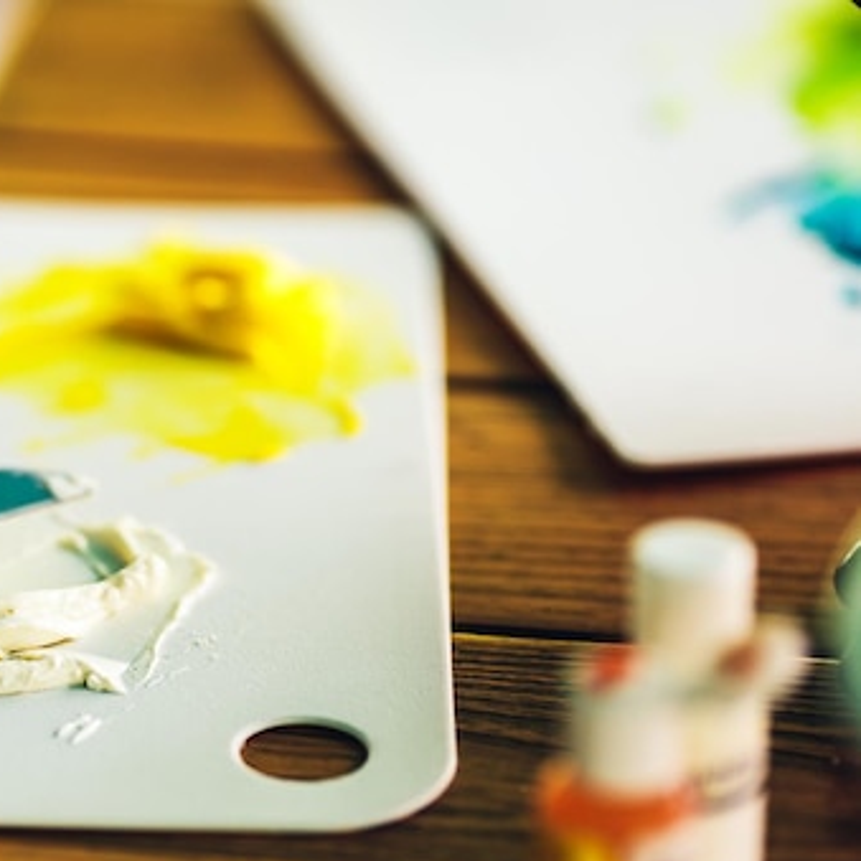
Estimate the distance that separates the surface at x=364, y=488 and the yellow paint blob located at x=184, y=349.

9.7 cm

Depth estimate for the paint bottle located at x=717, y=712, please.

57.2 cm

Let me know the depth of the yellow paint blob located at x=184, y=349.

87.1 cm

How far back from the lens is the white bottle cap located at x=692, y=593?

56.9 cm

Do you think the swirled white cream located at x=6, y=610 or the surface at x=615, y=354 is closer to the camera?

The swirled white cream located at x=6, y=610

